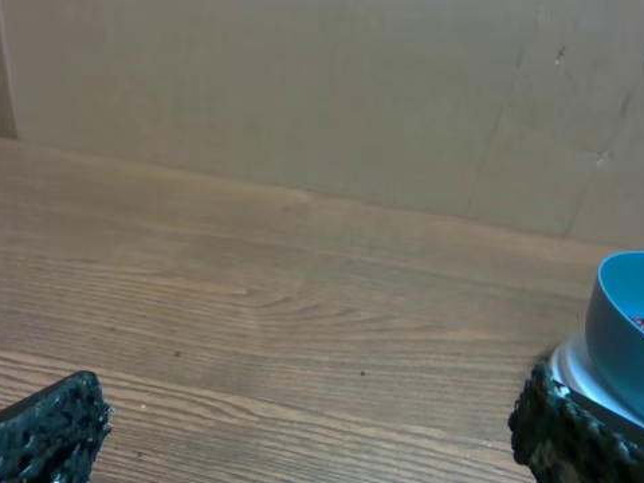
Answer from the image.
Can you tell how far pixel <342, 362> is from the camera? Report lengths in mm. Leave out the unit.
337
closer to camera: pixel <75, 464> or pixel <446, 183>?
pixel <75, 464>
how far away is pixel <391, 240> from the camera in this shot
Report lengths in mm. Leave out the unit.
527
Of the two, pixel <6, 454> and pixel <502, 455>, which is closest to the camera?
pixel <6, 454>
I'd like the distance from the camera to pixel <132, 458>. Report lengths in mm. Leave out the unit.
247
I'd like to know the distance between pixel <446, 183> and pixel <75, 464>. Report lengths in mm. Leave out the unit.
580
